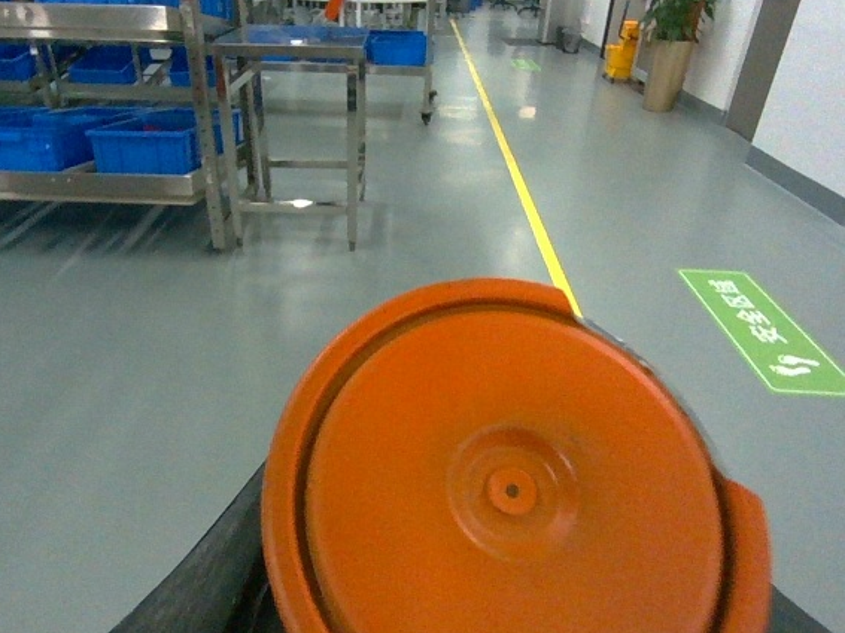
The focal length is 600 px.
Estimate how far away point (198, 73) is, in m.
2.01
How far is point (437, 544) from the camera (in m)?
0.07
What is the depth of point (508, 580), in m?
0.07
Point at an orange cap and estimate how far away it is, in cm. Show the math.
Pixel: (489, 481)
Edges: (267, 464), (711, 464)
Apparent span = 711 − 267 = 444 px
Real span ≈ 5.1 cm
Depth = focal length × real span ÷ apparent span = 600 × 5.1 ÷ 444 = 6.9 cm
